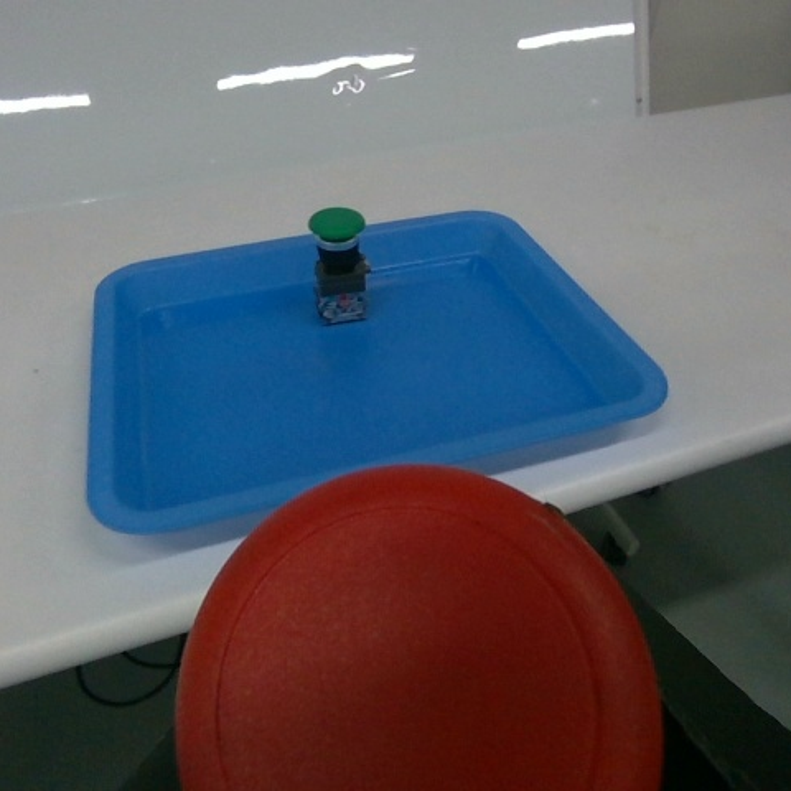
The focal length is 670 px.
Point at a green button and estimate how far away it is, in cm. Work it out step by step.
Location: (338, 223)
Edges: (308, 225), (365, 225)
Apparent size = 365 - 308 = 57 px
Physical size ≈ 3.7 cm
Distance = focal length × physical size / apparent size = 670 × 3.7 / 57 = 43.5 cm
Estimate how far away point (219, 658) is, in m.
0.06
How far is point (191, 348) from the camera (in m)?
0.46
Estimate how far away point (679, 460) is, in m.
0.38
